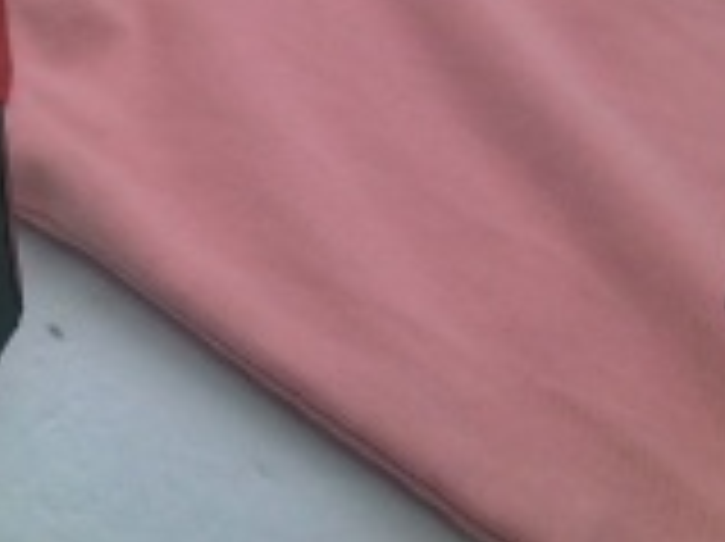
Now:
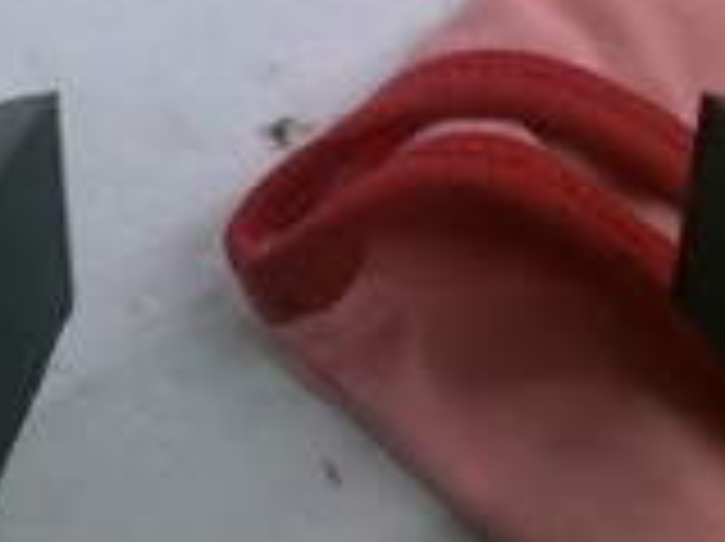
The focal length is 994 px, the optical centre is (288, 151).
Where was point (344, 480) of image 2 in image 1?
[69, 336]
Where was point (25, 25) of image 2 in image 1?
out of view
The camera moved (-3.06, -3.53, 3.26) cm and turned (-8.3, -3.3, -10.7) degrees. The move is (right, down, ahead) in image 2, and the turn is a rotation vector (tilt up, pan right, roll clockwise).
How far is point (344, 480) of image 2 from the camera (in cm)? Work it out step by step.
Match in image 1: (69, 336)
Lens distortion: small
Corrected for the turn = (69, 336) rotated by (8.3, 3.3, 10.7) degrees = (114, 152)
Disparity in y = 152 − 480 = -328 px
Pixels from centre = 152 − 151 = 1 px
Depth = (focal length × move down − pixels from centre × move ahead) ÷ disparity = (994 × (-3.53) − 1 × 3.26) ÷ (-328) = (-3508.82 − 3.26) ÷ (-328) = -3512.08 ÷ (-328) = 10.7 cm
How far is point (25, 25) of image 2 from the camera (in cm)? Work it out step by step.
Match in image 1: out of view, so can't triangulate
Depth by eye ≈ 13.4 cm
